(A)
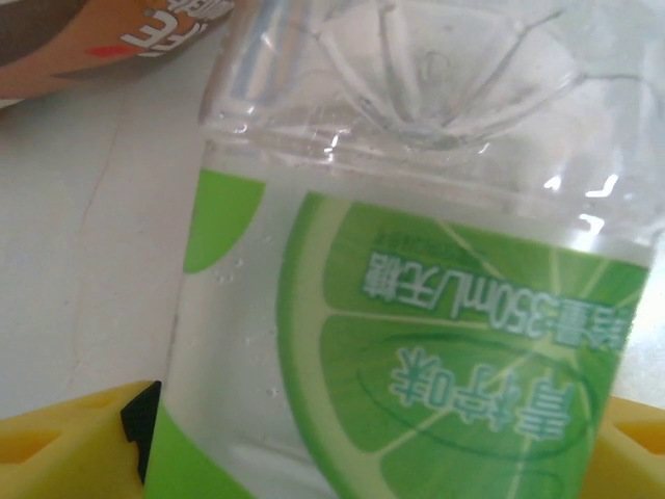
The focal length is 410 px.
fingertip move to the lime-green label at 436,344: 0.5 inches right / 1.5 inches up / 1.1 inches back.
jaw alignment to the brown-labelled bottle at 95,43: 1.8 inches left / 2.9 inches up.
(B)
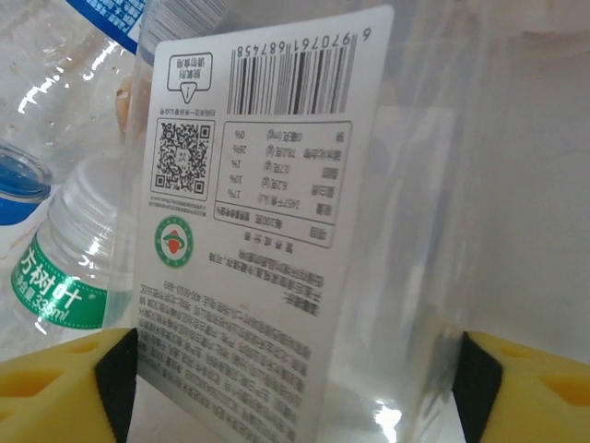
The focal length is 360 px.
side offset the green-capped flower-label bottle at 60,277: 2.9 inches left.
